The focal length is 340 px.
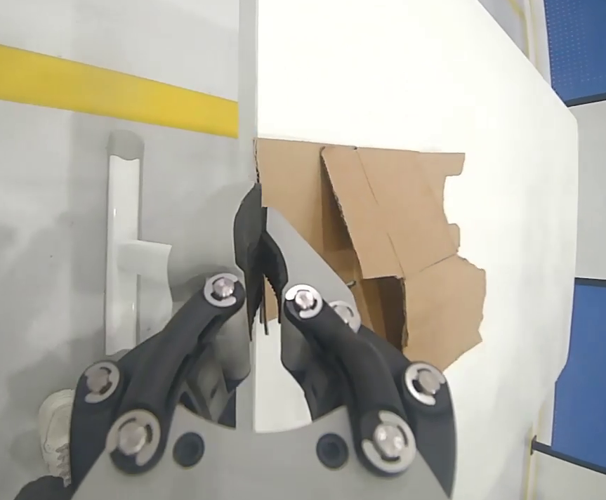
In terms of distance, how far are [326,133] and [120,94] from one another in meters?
0.659

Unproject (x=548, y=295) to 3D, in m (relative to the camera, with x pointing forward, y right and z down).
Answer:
(0.652, 0.443, 0.081)

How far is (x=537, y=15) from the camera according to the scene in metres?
2.859

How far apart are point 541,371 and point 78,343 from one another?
869 millimetres

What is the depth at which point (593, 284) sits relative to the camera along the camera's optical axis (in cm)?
283.0

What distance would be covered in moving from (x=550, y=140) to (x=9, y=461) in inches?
44.46

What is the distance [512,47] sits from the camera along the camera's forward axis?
1.390 feet

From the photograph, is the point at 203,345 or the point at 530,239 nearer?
the point at 203,345

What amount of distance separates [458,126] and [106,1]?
74.4 cm

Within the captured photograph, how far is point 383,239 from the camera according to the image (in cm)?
18.5

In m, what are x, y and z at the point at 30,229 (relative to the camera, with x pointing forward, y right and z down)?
(0.546, -0.491, -0.033)

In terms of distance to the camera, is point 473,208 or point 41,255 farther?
point 41,255

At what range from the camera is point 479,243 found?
1.159ft

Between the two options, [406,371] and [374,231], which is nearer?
[406,371]

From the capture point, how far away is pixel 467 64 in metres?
0.312

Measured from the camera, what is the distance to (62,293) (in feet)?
1.948

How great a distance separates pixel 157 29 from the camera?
676 mm

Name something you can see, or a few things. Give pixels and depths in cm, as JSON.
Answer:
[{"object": "carton", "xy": [395, 230], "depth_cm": 19.1}]
